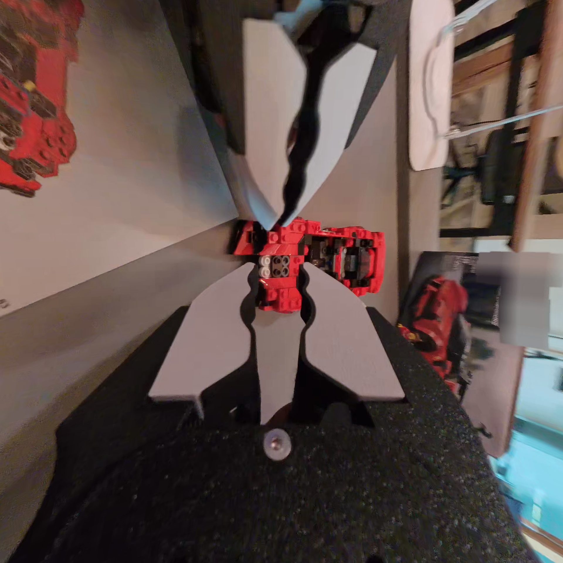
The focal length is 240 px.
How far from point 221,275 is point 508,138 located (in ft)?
5.271

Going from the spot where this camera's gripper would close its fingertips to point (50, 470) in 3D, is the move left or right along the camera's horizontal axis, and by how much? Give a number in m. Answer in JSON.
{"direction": "left", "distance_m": 0.108}

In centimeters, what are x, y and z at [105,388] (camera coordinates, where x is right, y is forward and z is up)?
(-4.8, 6.4, -2.9)

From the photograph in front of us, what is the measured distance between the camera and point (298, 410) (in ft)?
0.748

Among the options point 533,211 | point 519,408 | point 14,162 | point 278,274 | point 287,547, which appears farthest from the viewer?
point 519,408

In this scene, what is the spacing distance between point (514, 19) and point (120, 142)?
1714 mm

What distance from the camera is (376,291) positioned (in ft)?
0.832

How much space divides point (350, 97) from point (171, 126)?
95mm

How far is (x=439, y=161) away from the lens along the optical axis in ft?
1.346

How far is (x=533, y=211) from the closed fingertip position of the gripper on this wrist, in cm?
200.4

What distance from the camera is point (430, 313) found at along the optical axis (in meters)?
0.361

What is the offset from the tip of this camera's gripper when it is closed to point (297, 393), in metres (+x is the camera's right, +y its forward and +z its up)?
(0.017, 0.086, -0.118)

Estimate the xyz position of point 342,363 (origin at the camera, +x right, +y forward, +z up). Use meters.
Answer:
(0.018, 0.071, -0.025)

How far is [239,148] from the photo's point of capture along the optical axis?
99 mm

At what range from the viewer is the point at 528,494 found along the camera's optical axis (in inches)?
147.62

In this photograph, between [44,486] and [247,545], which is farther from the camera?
[44,486]

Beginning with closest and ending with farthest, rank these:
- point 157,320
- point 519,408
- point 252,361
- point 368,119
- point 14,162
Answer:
1. point 252,361
2. point 14,162
3. point 157,320
4. point 368,119
5. point 519,408

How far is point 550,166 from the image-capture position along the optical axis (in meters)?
1.946

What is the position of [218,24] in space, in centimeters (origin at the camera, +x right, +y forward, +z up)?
(-1.9, 7.1, 7.7)

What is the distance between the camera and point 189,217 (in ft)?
0.469

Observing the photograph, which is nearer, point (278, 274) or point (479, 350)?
point (278, 274)

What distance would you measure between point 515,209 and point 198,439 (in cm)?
169.2

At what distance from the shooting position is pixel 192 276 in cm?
14.9

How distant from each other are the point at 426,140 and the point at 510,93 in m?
1.252

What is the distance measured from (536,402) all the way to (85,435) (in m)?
6.106

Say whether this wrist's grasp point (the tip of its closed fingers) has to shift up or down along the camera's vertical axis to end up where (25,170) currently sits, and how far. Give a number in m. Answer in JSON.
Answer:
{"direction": "up", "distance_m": 0.036}

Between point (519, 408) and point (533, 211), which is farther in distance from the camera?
point (519, 408)
